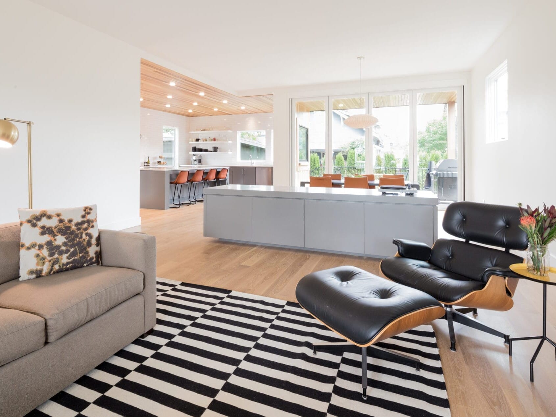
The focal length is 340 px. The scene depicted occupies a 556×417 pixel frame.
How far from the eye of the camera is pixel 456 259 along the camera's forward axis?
239 cm

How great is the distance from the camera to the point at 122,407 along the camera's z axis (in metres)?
1.51

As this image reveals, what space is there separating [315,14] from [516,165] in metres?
3.38

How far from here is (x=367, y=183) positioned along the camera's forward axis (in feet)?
18.4

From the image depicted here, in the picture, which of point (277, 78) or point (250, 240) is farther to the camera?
point (277, 78)

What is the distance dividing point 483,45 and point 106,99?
6123mm

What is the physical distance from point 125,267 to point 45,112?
3.32 meters

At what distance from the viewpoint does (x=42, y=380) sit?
4.76 ft

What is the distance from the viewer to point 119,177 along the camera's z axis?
548 cm

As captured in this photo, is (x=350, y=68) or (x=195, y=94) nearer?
(x=350, y=68)

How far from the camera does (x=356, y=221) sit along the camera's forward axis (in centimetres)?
386

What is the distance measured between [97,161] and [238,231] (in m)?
2.41

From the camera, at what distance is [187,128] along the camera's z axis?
12672 millimetres

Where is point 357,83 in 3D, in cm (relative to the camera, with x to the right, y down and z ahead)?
(185, -292, 801)

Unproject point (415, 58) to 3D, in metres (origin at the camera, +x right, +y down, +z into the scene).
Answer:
(2.53, -2.77, 6.30)

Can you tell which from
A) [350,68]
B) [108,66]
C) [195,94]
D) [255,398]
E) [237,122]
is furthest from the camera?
[237,122]

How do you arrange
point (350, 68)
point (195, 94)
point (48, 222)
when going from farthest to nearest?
point (195, 94) > point (350, 68) > point (48, 222)

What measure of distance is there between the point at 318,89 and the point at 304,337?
729 cm

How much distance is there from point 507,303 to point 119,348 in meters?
2.18

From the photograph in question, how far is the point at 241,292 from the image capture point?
2.88 metres

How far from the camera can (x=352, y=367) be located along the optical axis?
1824 mm

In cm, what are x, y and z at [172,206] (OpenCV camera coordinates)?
(-257, -4, 836)

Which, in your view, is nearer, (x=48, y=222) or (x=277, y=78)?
(x=48, y=222)
